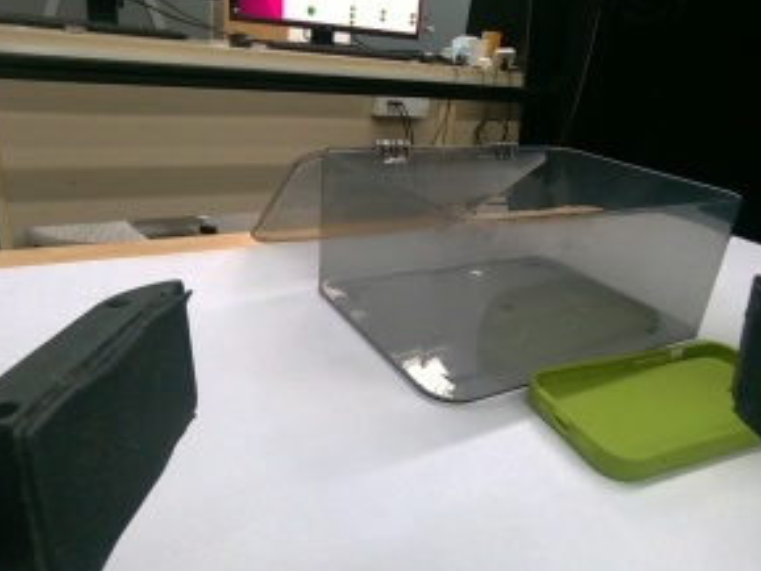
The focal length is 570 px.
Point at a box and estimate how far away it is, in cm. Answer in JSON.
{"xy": [520, 259], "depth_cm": 27.1}
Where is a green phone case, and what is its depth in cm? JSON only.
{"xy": [638, 406], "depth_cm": 29.9}
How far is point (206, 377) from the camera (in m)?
0.29
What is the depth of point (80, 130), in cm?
126.5
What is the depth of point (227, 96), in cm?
139.8
